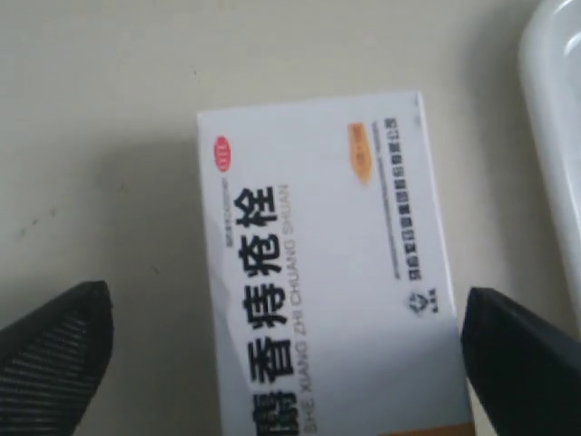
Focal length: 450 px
Depth reading at the spot at (x=215, y=291)? I need it in cm. Tell me briefly.
The camera is 9.6 centimetres from the spot at (x=215, y=291).
Looking at this photo, what's the depth of the white carton located at (x=328, y=272)? I need it in cm. Tell me briefly.
The white carton located at (x=328, y=272) sits about 9.7 centimetres away.
How far is the spot at (x=200, y=203) from me, looking through this camera? I need it in cm. Tell me briefly.
Somewhere near 13.9 centimetres.
